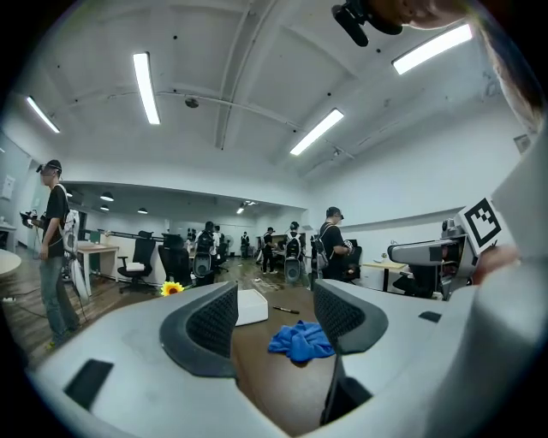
Question: Given the surface at (371,163) and the surface at (365,124), return the one farther from the camera.
A: the surface at (365,124)
B: the surface at (371,163)
Answer: B: the surface at (371,163)

Question: is the surface at (274,221) more distant from the lens than the surface at (276,105)
A: No
B: Yes
Answer: B: Yes

Question: Please verify whether the lens is less than 1ft from the surface at (268,315).
A: Yes
B: No
Answer: B: No

Question: Which is closer: the surface at (375,140), the surface at (320,285)?
A: the surface at (320,285)
B: the surface at (375,140)
Answer: A: the surface at (320,285)

